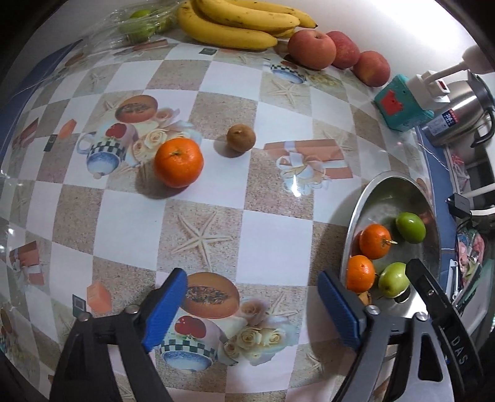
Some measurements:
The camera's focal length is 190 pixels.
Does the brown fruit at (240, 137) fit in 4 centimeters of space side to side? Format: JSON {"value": true}
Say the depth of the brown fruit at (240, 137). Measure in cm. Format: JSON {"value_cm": 14.7}
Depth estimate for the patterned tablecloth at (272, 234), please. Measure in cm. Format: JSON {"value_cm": 16.3}
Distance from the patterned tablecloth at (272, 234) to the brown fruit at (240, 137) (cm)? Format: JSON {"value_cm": 8.7}
